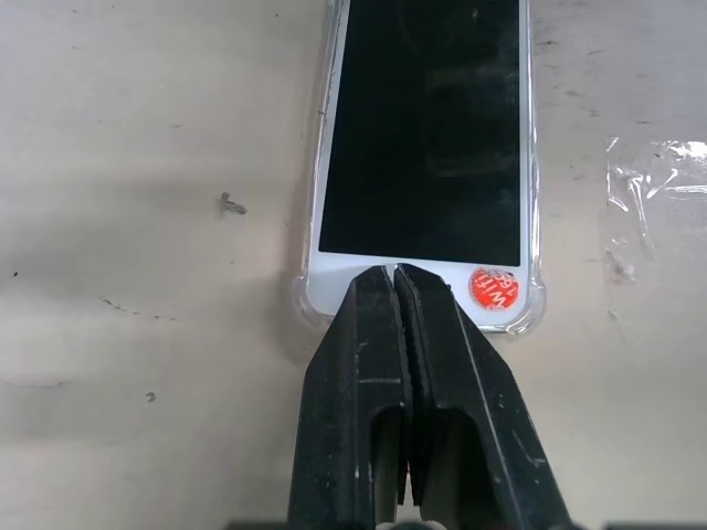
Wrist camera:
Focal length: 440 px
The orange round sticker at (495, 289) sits 11 cm from the camera.
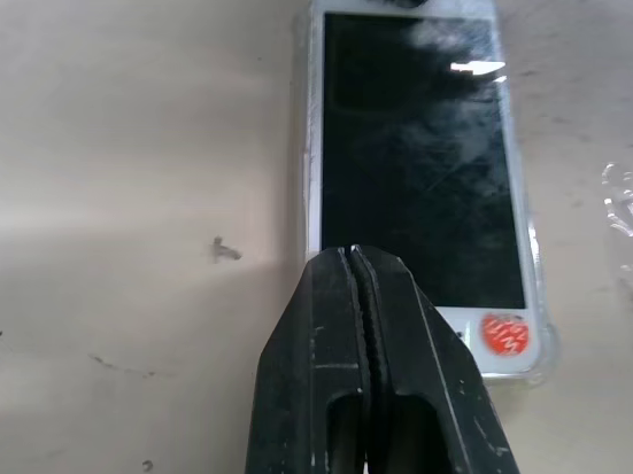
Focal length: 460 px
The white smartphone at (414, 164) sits 12 cm from the camera.
